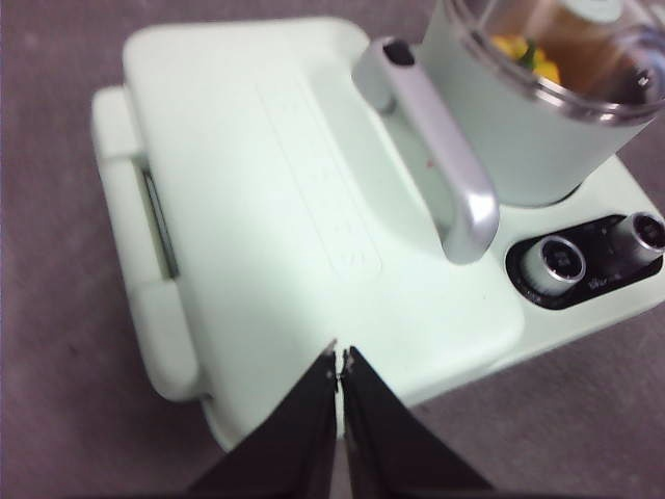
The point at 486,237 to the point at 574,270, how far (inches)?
I'd say 3.4 inches.
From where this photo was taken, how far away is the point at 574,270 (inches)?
Around 11.4 inches.
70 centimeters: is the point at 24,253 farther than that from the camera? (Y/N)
N
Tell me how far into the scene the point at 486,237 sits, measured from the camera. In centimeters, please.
Around 24.0 centimeters.
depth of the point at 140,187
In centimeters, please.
Somewhere near 25.4 centimeters.
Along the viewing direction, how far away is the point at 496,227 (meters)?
Maybe 0.241 meters.
